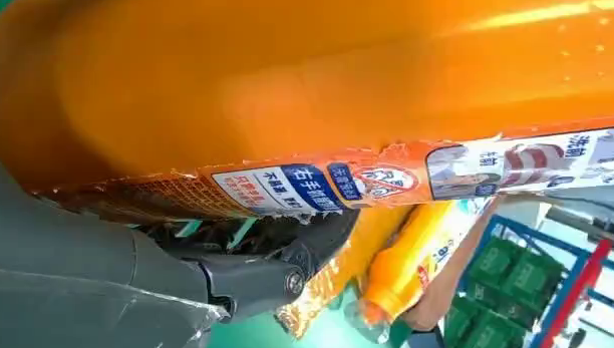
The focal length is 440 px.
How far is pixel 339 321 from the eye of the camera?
63.4cm

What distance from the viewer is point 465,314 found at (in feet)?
9.825

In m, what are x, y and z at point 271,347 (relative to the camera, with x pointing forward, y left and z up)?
(0.515, 0.043, -0.203)

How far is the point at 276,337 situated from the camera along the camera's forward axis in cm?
51.8

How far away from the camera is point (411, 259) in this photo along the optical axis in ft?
1.913

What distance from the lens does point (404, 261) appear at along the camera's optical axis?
0.582m

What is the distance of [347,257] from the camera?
55.9 cm

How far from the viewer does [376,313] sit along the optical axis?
588 mm

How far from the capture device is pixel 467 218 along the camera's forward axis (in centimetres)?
62.2

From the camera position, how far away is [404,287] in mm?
582
